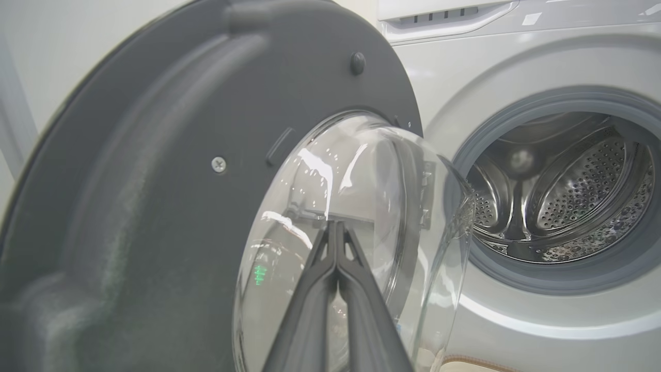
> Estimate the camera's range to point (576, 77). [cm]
30.7 centimeters
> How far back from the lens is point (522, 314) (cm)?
41.9 centimeters
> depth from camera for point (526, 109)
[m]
0.340 meters
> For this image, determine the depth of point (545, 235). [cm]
61.0 centimeters
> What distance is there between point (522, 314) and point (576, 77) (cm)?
37.2 centimeters
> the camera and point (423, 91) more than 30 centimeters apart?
yes
